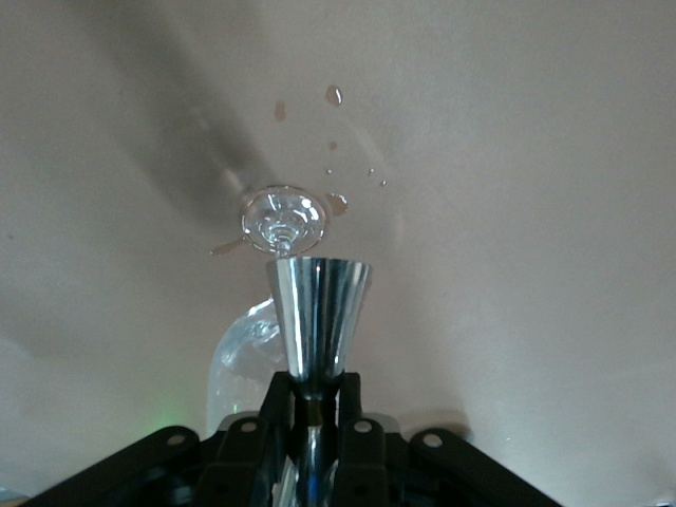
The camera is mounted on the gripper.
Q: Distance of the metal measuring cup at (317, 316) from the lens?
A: 6 inches
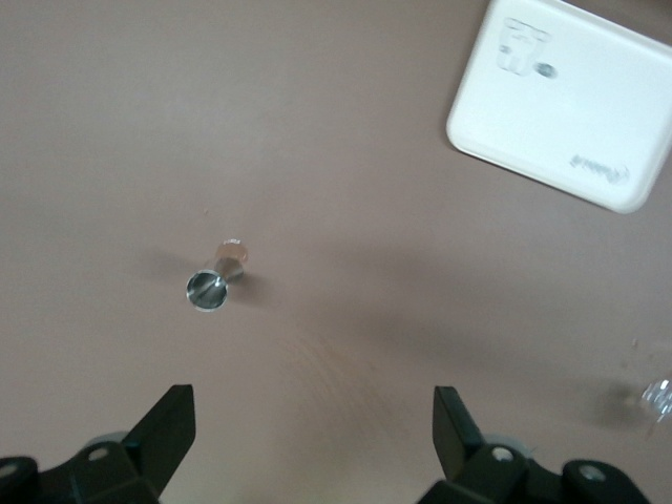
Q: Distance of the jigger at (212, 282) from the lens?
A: 19 inches
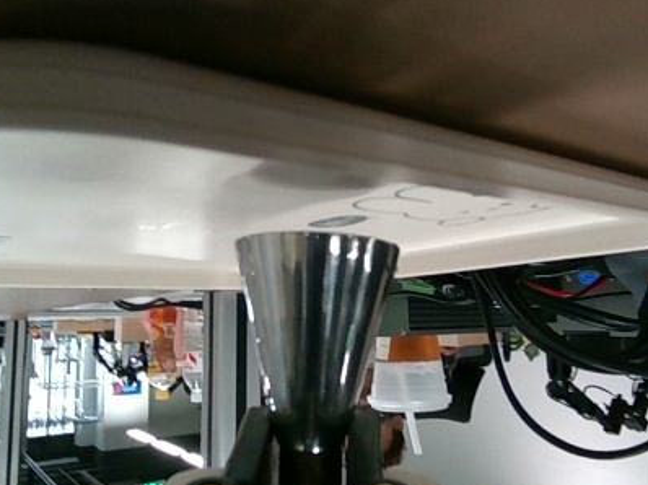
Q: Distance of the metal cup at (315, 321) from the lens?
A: 5 inches
